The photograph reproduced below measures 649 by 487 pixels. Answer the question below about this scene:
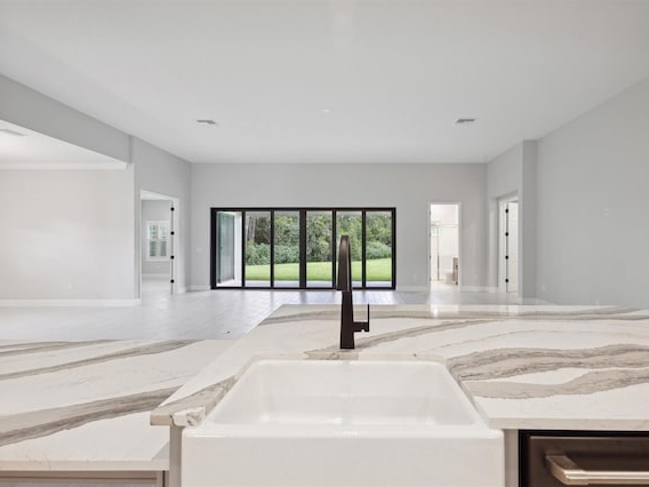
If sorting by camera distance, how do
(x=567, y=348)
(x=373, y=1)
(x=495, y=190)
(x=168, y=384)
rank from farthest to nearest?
(x=495, y=190) → (x=373, y=1) → (x=567, y=348) → (x=168, y=384)

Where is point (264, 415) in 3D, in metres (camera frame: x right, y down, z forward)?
(-0.15, 0.44, 1.10)

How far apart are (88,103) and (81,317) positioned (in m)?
3.22

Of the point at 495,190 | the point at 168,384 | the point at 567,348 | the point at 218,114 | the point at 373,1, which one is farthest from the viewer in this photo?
the point at 495,190

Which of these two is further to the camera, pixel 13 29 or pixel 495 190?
pixel 495 190

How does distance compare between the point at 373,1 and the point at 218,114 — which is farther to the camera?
the point at 218,114

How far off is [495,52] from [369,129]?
120 inches

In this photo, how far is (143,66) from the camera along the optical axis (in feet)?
15.1

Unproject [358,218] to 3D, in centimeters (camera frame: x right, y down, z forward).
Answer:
(82, -59, 1022)

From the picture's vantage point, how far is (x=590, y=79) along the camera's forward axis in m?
4.86

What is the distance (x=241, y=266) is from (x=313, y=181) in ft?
8.98

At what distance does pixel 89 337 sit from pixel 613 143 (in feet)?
23.2

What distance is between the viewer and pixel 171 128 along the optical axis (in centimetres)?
714

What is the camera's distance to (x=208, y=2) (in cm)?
336

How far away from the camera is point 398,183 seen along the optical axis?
33.2 ft

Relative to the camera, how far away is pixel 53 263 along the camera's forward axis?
785 cm

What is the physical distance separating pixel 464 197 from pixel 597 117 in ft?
14.1

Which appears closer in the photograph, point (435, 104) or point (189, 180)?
point (435, 104)

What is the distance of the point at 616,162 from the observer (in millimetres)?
5376

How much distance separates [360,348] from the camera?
48.1 inches

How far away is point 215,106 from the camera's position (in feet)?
19.6

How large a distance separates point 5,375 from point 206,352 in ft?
1.64

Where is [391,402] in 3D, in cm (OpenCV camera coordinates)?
(18, 42, 112)
